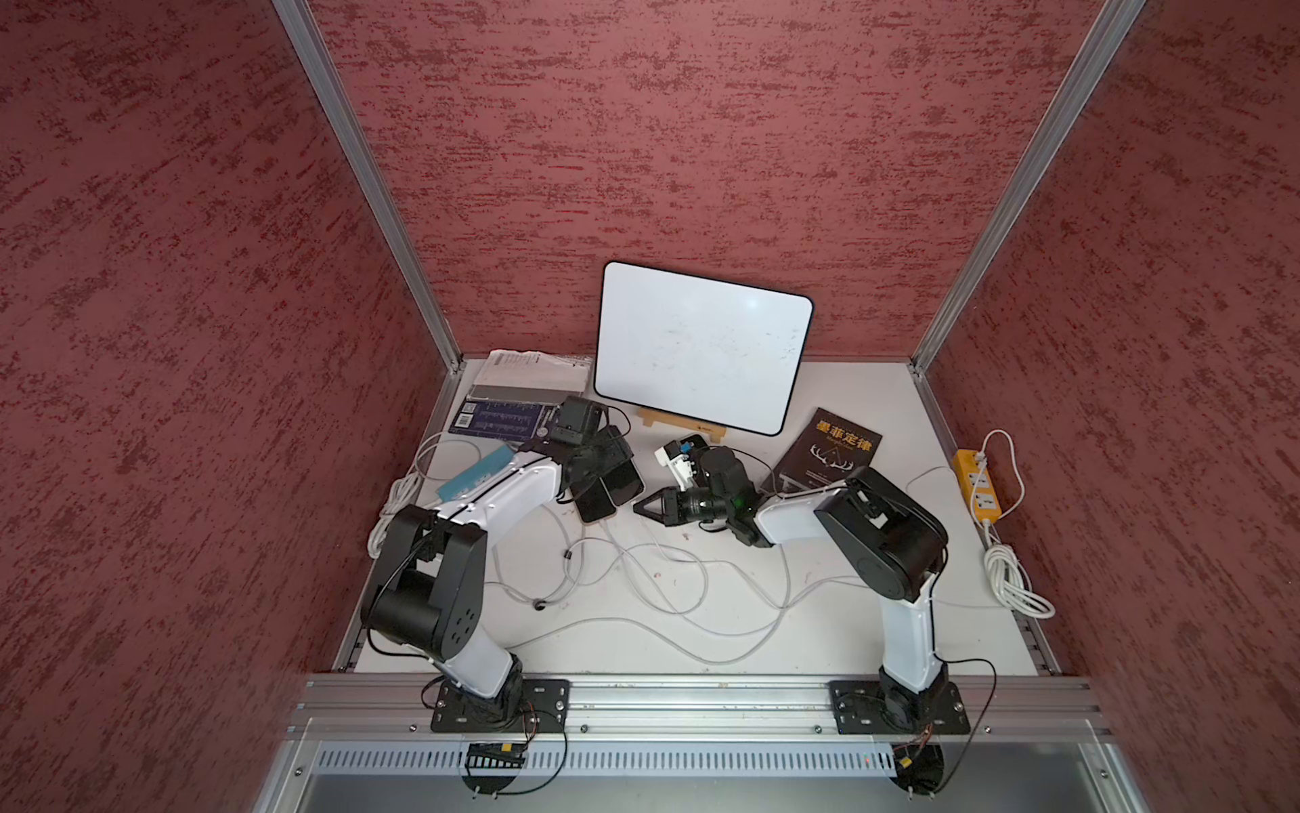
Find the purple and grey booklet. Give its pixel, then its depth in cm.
(512, 390), 111.9 cm
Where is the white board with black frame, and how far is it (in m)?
(719, 351), 0.982 m
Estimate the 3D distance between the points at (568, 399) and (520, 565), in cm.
36.6
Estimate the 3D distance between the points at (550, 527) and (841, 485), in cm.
58.5
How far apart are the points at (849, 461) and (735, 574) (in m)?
0.34
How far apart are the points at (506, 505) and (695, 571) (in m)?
0.46
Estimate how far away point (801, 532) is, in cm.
66.5
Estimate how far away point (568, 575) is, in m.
0.88
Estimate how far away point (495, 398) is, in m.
1.10
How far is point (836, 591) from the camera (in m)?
0.87
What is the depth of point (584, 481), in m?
0.85
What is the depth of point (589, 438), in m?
0.75
